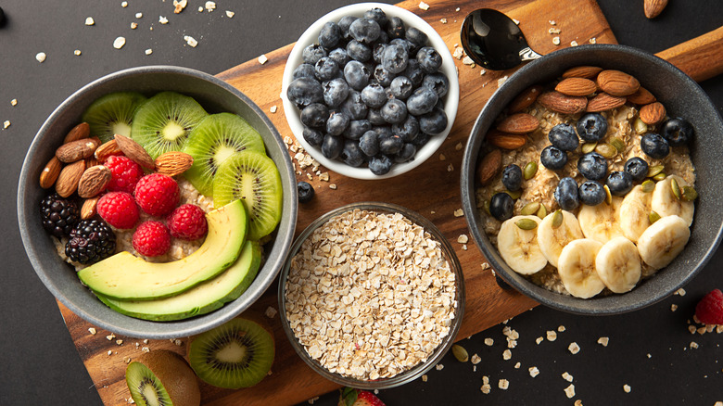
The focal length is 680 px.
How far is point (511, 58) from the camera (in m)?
0.445
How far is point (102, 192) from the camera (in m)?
0.395
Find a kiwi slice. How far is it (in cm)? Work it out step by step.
Pixel: (251, 189)
Edge pixels: (233, 155), (272, 231)
Size in pixels = sqrt((272 - 233)^2 + (231 - 155)^2) = 85 px
Real size ≈ 5.0 cm
Depth = focal length * real size / size in pixels = 680 * 5.0 / 85 = 40.0 cm
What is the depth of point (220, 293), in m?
0.381
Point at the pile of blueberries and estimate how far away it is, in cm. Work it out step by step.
Pixel: (370, 92)
Edge pixels: (351, 16), (386, 171)
Size in pixels = sqrt((386 - 351)^2 + (171 - 16)^2) = 159 px
Real size ≈ 9.5 cm
Depth = focal length * real size / size in pixels = 680 * 9.5 / 159 = 40.6 cm
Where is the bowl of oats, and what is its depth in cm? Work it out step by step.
Pixel: (596, 180)
Edge pixels: (566, 310), (626, 46)
Size in pixels = sqrt((626 - 566)^2 + (310 - 46)^2) = 271 px
Real size ≈ 16.1 cm
Depth = focal length * real size / size in pixels = 680 * 16.1 / 271 = 40.4 cm
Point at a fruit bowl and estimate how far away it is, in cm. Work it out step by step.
Pixel: (65, 272)
Edge pixels: (51, 291), (246, 96)
Size in pixels = sqrt((246 - 51)^2 + (291 - 96)^2) = 276 px
Real size ≈ 15.7 cm
Depth = focal length * real size / size in pixels = 680 * 15.7 / 276 = 38.7 cm
